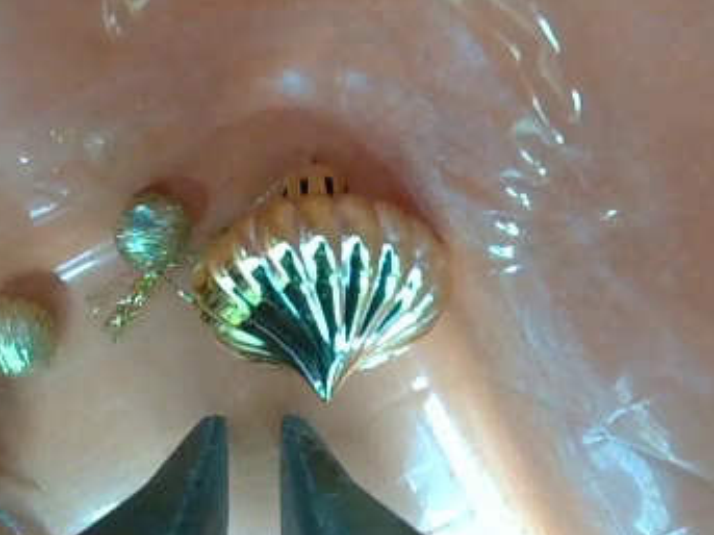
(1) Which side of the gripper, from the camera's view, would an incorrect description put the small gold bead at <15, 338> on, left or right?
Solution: right
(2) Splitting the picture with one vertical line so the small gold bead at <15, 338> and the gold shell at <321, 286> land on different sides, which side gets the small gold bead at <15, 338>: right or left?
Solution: left
